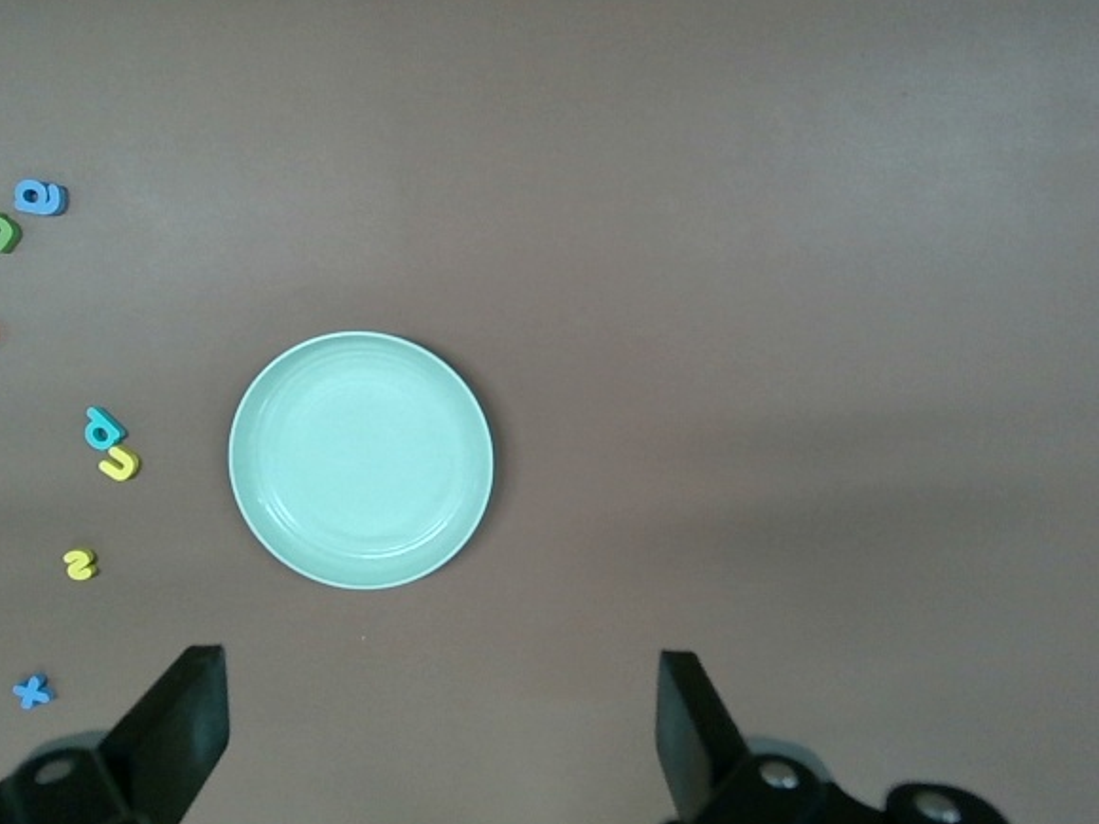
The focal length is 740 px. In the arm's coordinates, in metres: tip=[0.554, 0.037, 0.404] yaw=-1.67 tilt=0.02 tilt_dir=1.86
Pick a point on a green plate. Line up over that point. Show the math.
Green plate: at (360, 459)
Going straight down, the gripper lands at: (488, 413)
Error right in the picture ≈ -0.099 m
Error up in the picture ≈ -0.035 m
Picture right, in the arm's axes = (cos(yaw), sin(yaw)) = (cos(-1.67), sin(-1.67)) = (-0.099, -0.995)
Picture up, in the arm's axes = (-sin(yaw), cos(yaw)) = (0.995, -0.099)
Move = error right × picture right + error up × picture up = -0.099 × (-0.099, -0.995) + (-0.035) × (0.995, -0.099) = (-0.025, 0.102) m
Target = tip + move = (0.554, 0.037) + (-0.025, 0.102) = (0.529, 0.139) m
Length of the move = √((-0.025)² + 0.102²) = 0.105 m
Lined up to begin with (within 0.02 m)? 0.105 ≥ 0.02, so no
